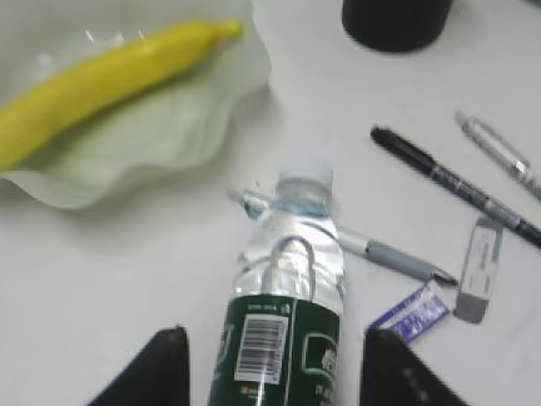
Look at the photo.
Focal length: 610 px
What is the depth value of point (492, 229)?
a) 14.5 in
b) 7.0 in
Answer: a) 14.5 in
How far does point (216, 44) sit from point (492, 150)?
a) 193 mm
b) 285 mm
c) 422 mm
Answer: a) 193 mm
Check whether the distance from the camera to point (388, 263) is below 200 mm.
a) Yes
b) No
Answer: b) No
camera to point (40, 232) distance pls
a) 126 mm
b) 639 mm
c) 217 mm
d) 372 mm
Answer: d) 372 mm
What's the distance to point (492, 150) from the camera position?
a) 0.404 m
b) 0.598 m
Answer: a) 0.404 m
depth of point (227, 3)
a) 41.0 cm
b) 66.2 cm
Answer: a) 41.0 cm
